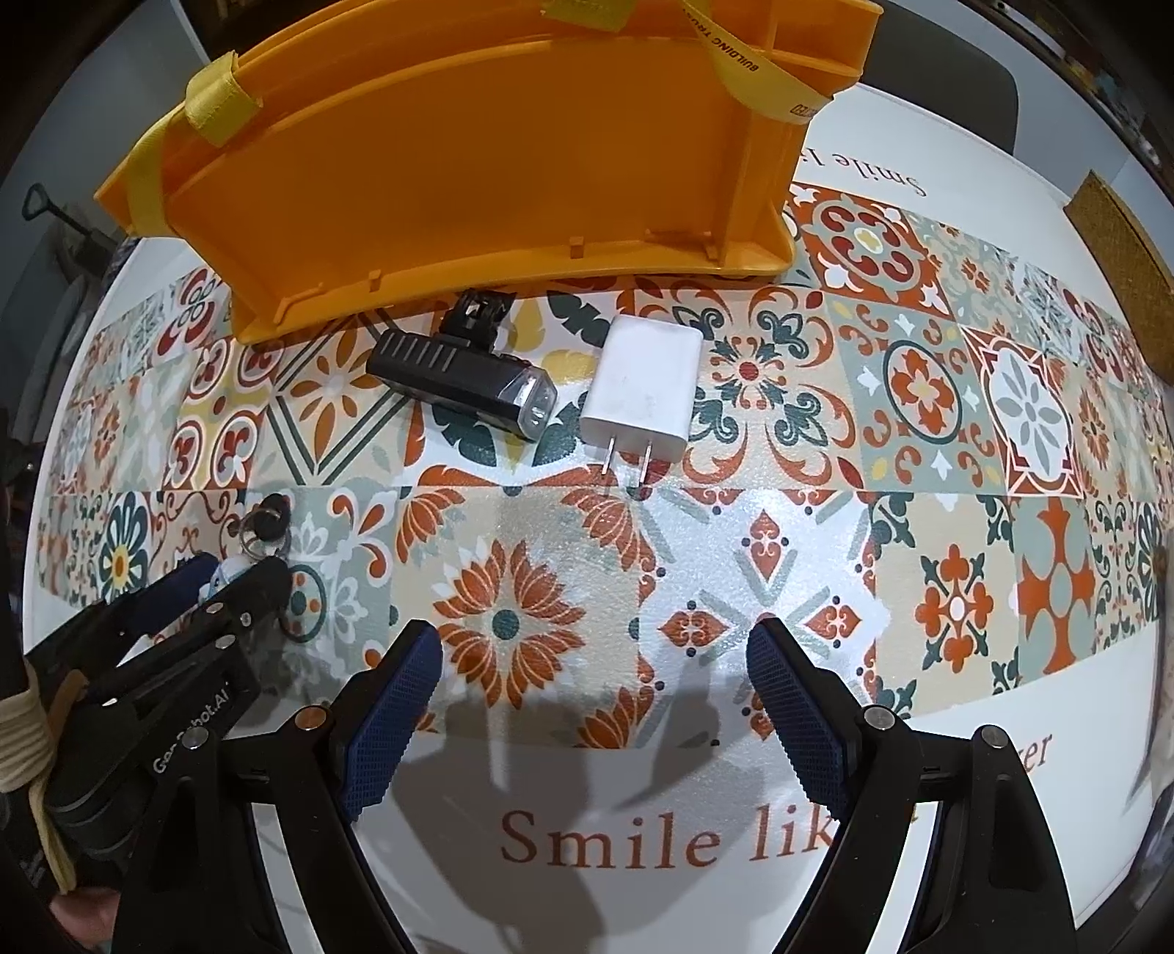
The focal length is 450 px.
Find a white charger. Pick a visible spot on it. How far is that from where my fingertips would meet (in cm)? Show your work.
Where the fingertips would meet: at (597, 630), depth ≈ 12.9 cm
White charger: at (637, 409), depth ≈ 14.5 cm
Forward = object depth - fingertip depth = 14.5 - 12.9 = 1.6 cm
Right of the fingertips ≈ 1.3 cm
Down from the fingertips ≈ -6.8 cm
Distance = sqrt(forward^2 + right^2 + down^2) = sqrt(1.6^2 + 1.3^2 + (-6.8)^2) = 7.1 cm
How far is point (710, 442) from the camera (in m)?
0.166
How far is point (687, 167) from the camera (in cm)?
13.0
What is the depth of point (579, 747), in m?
0.141
